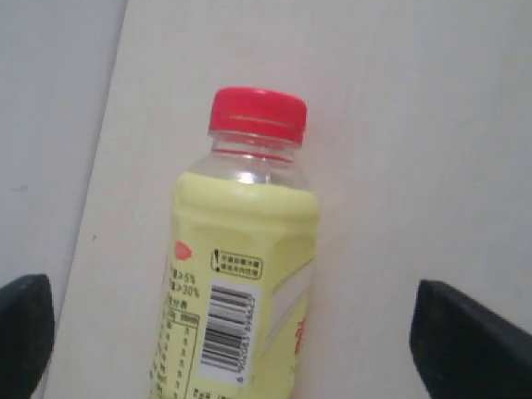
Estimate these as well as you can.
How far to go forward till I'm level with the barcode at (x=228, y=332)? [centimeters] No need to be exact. The barcode at (x=228, y=332) is 4cm ahead.
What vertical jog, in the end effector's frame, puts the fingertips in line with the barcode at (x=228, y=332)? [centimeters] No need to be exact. It's 4cm down.
